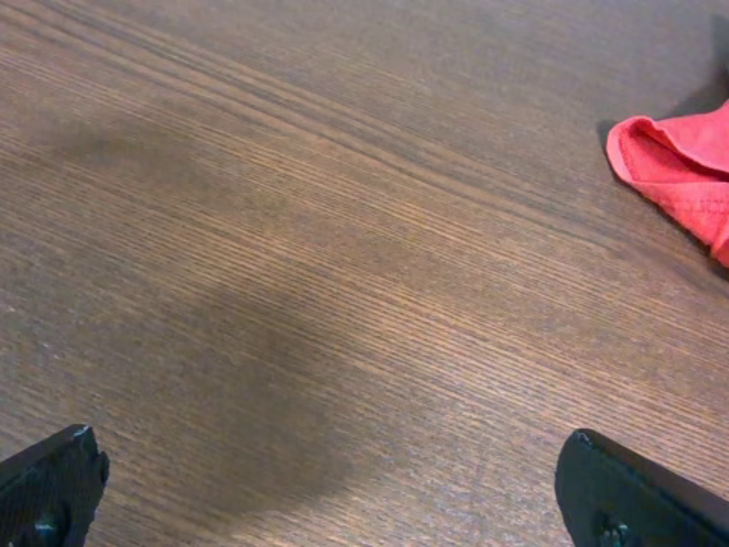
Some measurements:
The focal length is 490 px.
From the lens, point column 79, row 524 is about three inches away.
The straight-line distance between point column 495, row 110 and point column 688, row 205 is four inches.
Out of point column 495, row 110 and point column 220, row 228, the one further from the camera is point column 495, row 110.
